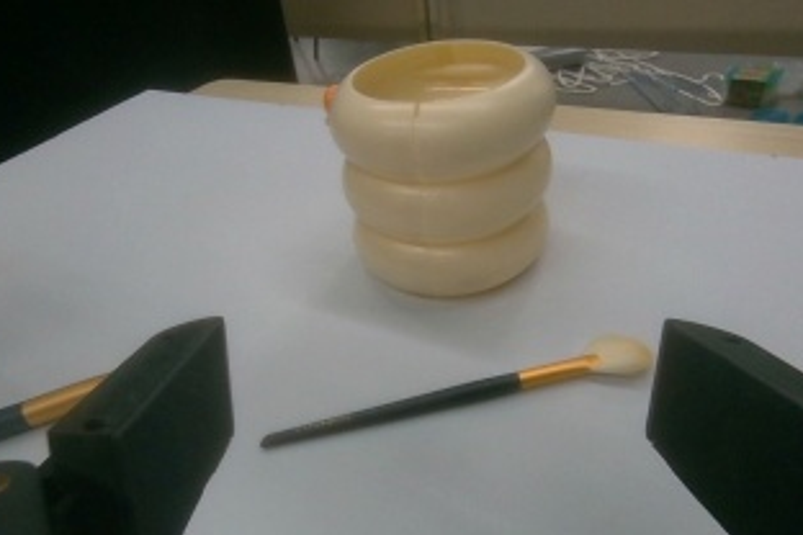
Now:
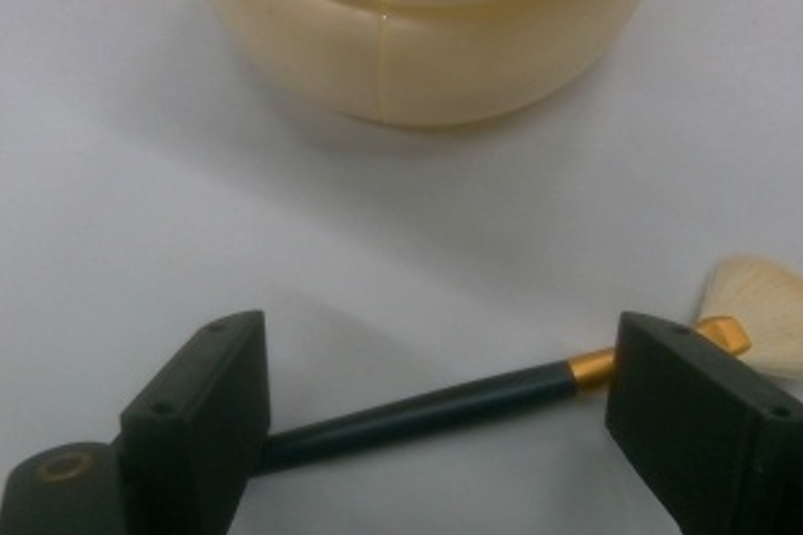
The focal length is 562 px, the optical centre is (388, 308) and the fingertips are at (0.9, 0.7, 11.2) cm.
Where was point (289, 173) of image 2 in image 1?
[392, 320]
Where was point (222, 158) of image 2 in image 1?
[362, 316]
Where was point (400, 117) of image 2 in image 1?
[441, 290]
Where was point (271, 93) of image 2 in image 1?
[384, 292]
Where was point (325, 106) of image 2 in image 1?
[408, 291]
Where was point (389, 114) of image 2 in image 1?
[437, 289]
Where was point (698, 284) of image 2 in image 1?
[583, 345]
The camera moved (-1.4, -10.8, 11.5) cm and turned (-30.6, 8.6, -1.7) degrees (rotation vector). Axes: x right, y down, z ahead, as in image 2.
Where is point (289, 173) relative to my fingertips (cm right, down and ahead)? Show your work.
In image 1: (392, 320)
Lens distortion: small
With the camera's turn undone = (392, 320) rotated by (30.6, -8.6, 1.7) degrees = (304, -12)
Disparity in y = -12 - 173 = -185 px
Pixels from centre = -12 - 308 = -320 px
Depth = (focal length * move down - pixels from centre * move ahead) / disparity = (562 * (-10.8) - (-320) * 11.5) / (-185) = (-6069.6 - (-3680)) / (-185) = -2389.6 / (-185) = 12.9 cm
Right of the camera = (x - centre x) * depth / focal length = (289 - 388) * 12.9 / 562 = -2.3 cm
Down from the camera = (y - centre y) * depth / focal length = (173 - 308) * 12.9 / 562 = -3.1 cm
Offset = (right, down, depth) - fingertips = (-2.3, -3.1, 12.9) - (0.9, 0.7, 11.2) = (-3.2, -3.8, 1.7) cm
Is that point where the fingertips would close? no
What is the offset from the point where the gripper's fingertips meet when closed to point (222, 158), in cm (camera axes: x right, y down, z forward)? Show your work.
In image 1: (362, 316)
Lens distortion: small
With the camera's turn undone = (362, 316) rotated by (30.6, -8.6, 1.7) degrees = (268, -20)
Disparity in y = -20 - 158 = -178 px
Pixels from centre = -20 - 308 = -328 px
Depth = (focal length * move down - pixels from centre * move ahead) / disparity = (562 * (-10.8) - (-328) * 11.5) / (-178) = (-6069.6 - (-3772)) / (-178) = -2297.6 / (-178) = 12.9 cm
Right of the camera = (x - centre x) * depth / focal length = (222 - 388) * 12.9 / 562 = -3.8 cm
Down from the camera = (y - centre y) * depth / focal length = (158 - 308) * 12.9 / 562 = -3.4 cm
Offset = (right, down, depth) - fingertips = (-3.8, -3.4, 12.9) - (0.9, 0.7, 11.2) = (-4.7, -4.1, 1.7) cm
Is that point where the fingertips would close? no
